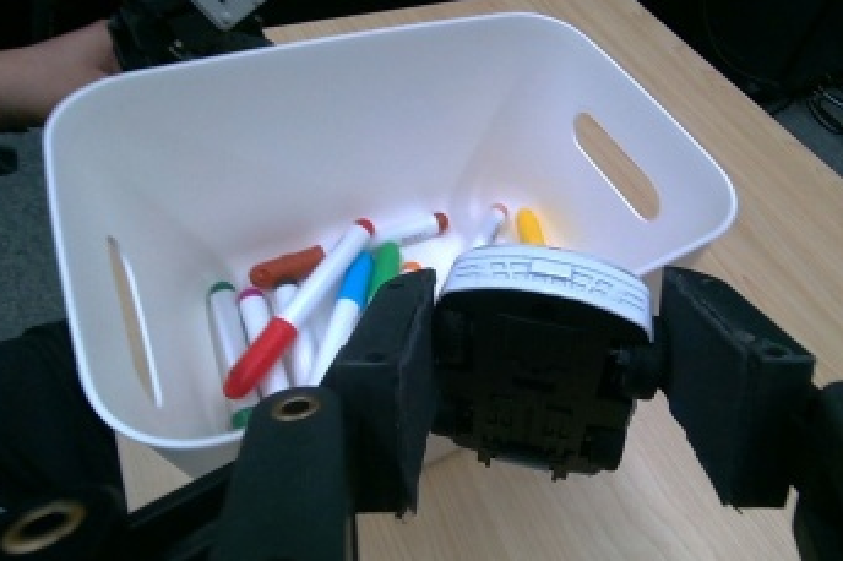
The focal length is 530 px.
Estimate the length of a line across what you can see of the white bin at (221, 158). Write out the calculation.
True size ≈ 26.5 cm
Opposite edges: (69, 314), (619, 66)
Size in the image = sqrt((619 - 69)^2 + (314 - 66)^2) = 603 px
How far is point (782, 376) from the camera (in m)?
0.069
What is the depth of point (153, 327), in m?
0.234
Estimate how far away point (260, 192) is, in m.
0.304
